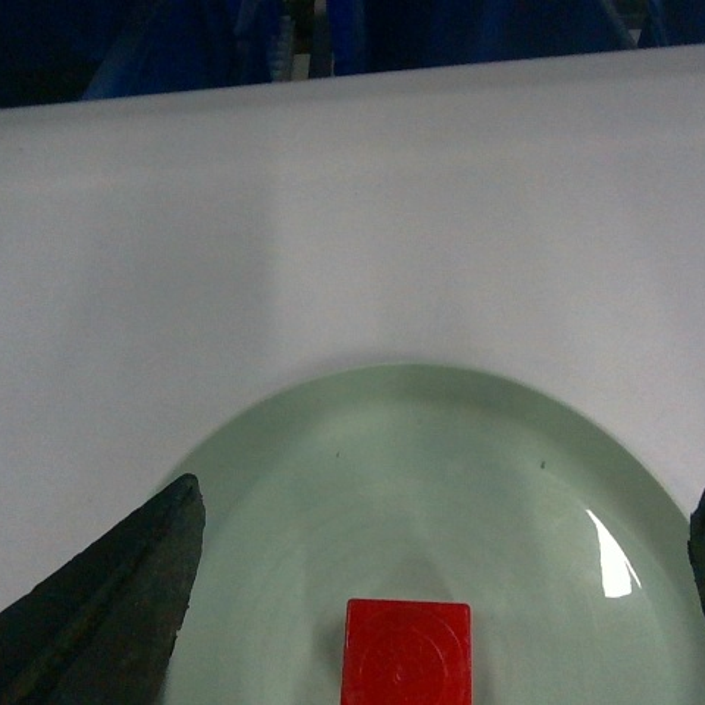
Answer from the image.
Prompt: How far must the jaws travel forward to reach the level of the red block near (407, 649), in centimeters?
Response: 1.8 centimeters.

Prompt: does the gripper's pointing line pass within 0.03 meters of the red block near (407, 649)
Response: Nope

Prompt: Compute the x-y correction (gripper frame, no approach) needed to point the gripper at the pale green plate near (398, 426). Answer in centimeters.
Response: It's 0.8 centimeters left and 5.1 centimeters down in the gripper's frame.

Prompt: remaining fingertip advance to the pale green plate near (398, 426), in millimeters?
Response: That'd be 91 millimeters.

